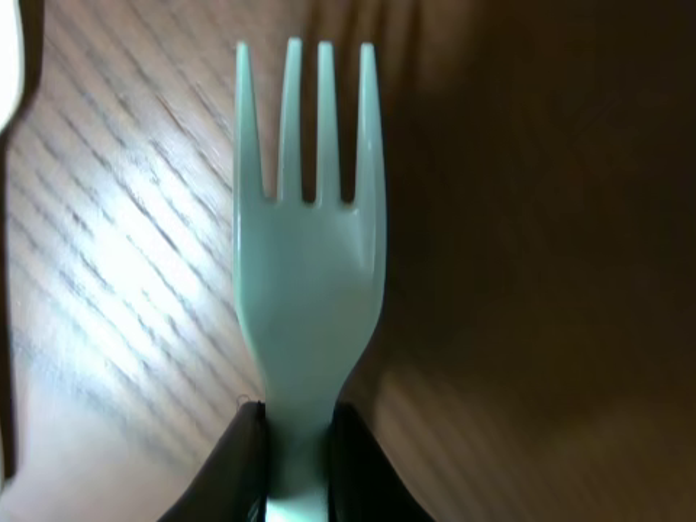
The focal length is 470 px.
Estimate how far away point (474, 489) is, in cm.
12.6
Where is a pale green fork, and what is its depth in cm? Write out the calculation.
Pixel: (309, 245)
Opposite edges: (234, 279), (383, 279)
Span in the image = 383 − 234 = 149 px
True span ≈ 2.6 cm
Distance from the camera = focal length × true span ÷ span in the image = 470 × 2.6 ÷ 149 = 8.2 cm
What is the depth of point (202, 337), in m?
0.109
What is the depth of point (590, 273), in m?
0.097
